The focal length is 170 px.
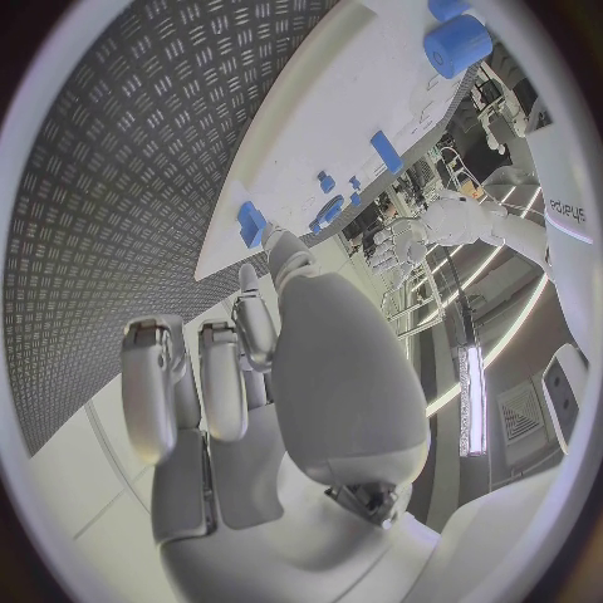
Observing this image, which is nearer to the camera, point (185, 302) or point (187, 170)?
point (187, 170)

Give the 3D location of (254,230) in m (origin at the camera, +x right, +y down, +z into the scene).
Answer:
(-0.030, -0.042, 0.119)

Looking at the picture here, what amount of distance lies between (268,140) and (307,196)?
0.344ft

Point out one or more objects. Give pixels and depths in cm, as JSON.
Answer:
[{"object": "peg", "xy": [251, 225], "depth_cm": 11.9}]

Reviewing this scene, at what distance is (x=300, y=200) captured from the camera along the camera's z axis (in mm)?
172

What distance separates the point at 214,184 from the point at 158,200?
0.035 m

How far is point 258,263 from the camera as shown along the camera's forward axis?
0.278 meters

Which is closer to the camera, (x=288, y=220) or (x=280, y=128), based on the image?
(x=280, y=128)

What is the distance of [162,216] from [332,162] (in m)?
0.140

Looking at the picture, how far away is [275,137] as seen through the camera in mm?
74

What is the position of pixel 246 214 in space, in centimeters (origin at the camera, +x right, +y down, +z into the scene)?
(-3.6, -5.3, 11.9)

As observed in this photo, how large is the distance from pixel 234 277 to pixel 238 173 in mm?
182

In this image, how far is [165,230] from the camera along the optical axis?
0.287ft

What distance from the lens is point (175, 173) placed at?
0.211 ft

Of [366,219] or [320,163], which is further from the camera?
[366,219]

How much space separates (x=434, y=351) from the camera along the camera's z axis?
253.4 cm

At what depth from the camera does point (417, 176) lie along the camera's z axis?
0.629 m

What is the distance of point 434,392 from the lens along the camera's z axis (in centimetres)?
212.7
